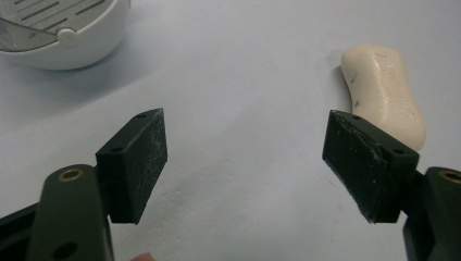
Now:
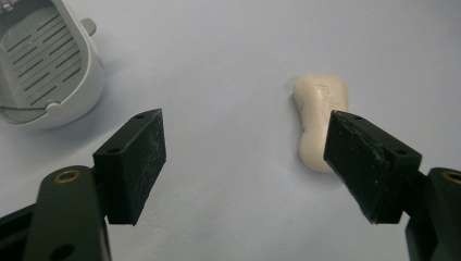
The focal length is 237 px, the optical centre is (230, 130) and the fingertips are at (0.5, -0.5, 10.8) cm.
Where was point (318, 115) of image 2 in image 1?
[378, 86]
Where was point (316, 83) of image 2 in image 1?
[374, 52]
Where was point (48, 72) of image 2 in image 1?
[57, 1]
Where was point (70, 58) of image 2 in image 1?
out of view
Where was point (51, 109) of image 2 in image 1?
[64, 36]
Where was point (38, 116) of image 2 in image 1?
[45, 45]
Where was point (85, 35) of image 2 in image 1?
out of view
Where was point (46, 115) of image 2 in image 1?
[56, 44]
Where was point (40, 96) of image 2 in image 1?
[44, 28]
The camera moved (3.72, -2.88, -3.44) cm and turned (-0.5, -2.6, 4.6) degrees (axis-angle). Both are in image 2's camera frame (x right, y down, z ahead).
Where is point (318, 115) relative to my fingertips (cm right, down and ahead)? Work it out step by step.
In image 1: (378, 86)
Lens distortion: small
With the camera's turn undone = (378, 86) rotated by (0.5, 2.6, -4.6) degrees = (389, 70)
Disparity in x = 389 - 318 = 71 px
Pixels from centre = 389 - 230 = 159 px
Depth = (focal length · move right - pixels from centre · move ahead) / disparity = (237 · 3.72 - 159 · (-3.44)) / 71 = (881.64 - (-546.96)) / 71 = 1428.6 / 71 = 20.1 cm
Right of the camera = (x - centre x) · depth / focal length = (318 - 230) · 20.1 / 237 = 7.5 cm
Down from the camera = (y - centre y) · depth / focal length = (115 - 130) · 20.1 / 237 = -1.3 cm
From the fingertips = (right, down, depth) - fingertips = (7.5, -1.3, 20.1) - (0.5, -0.5, 10.8) = (7.0, -0.8, 9.3) cm
Between the fingers? no
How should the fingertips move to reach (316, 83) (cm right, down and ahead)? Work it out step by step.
In image 1: (374, 52)
Lens distortion: small
With the camera's turn undone = (374, 52) rotated by (0.5, 2.6, -4.6) degrees = (383, 35)
Disparity in x = 383 - 316 = 67 px
Pixels from centre = 383 - 230 = 153 px
Depth = (focal length · move right - pixels from centre · move ahead) / disparity = (237 · 3.72 - 153 · (-3.44)) / 67 = (881.64 - (-526.32)) / 67 = 1407.96 / 67 = 21.0 cm
Right of the camera = (x - centre x) · depth / focal length = (316 - 230) · 21.0 / 237 = 7.6 cm
Down from the camera = (y - centre y) · depth / focal length = (83 - 130) · 21.0 / 237 = -4.2 cm
From the fingertips = (right, down, depth) - fingertips = (7.6, -4.2, 21.0) - (0.5, -0.5, 10.8) = (7.1, -3.7, 10.2) cm
Between the fingers? no
